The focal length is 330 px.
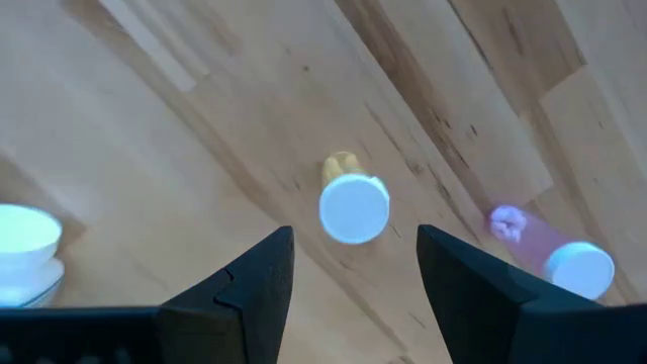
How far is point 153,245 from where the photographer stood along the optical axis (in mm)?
187

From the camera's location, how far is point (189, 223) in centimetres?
18.5

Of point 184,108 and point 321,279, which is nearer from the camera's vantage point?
point 184,108

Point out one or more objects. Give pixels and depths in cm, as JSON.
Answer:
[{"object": "yellow-tinted white-capped bottle", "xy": [353, 205], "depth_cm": 12.1}, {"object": "tabletop", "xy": [152, 131], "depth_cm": 17.0}]

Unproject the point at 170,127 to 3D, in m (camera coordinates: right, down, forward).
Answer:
(-0.083, -0.029, 0.170)

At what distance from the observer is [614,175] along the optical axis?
0.625ft

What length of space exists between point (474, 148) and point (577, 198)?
0.075 metres

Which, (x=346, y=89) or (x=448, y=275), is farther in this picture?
(x=346, y=89)

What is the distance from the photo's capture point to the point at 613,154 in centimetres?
18.6

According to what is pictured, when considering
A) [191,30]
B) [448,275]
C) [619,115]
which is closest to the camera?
[448,275]

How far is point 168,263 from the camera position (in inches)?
7.53

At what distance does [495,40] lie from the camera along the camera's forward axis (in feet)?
0.543

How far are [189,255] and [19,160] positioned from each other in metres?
0.100

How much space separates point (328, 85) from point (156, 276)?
5.88 inches

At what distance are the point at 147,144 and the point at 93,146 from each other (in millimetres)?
28

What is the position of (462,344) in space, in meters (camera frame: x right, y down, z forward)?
(0.032, 0.039, 0.078)

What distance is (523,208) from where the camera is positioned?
0.633ft

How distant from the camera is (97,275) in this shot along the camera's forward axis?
191mm
